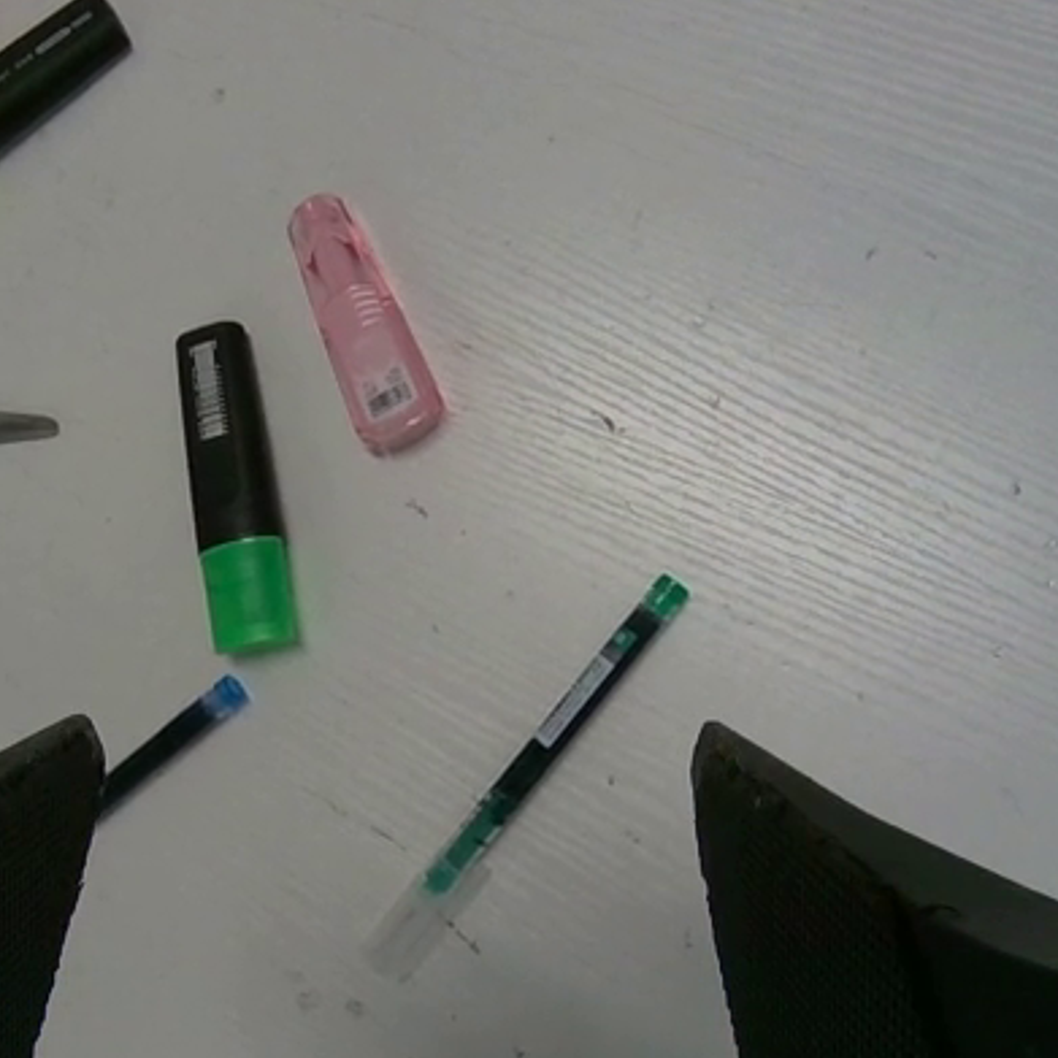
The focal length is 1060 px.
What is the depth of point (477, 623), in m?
0.31
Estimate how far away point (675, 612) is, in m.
0.30
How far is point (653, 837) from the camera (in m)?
0.29
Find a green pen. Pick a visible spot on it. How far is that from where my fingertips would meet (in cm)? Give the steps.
Where the fingertips would meet: pixel (394, 742), depth ≈ 14.9 cm
Green pen: pixel (442, 891), depth ≈ 31.0 cm
Forward = object depth − fingertip depth = 31.0 − 14.9 = 16.1 cm
Right of the fingertips ≈ 0.7 cm
Down from the fingertips ≈ 6.1 cm
Total distance = √(forward² + right² + down²) = √(16.1² + 0.7² + 6.1²) = 17.2 cm
